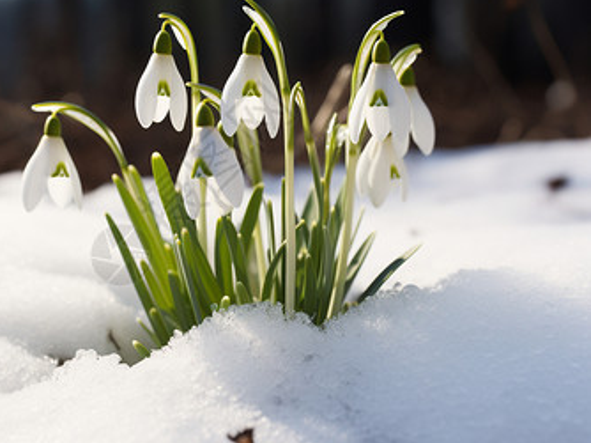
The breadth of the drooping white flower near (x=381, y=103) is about 1.8 centimeters.
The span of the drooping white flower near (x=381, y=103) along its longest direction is 3.7 centimeters.
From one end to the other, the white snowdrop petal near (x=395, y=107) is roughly 2.9 centimeters.
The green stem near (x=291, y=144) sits 38.7 centimeters from the camera.
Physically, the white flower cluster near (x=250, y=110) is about 13.1 centimeters in length.
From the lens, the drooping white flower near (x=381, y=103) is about 36.6 centimeters away.
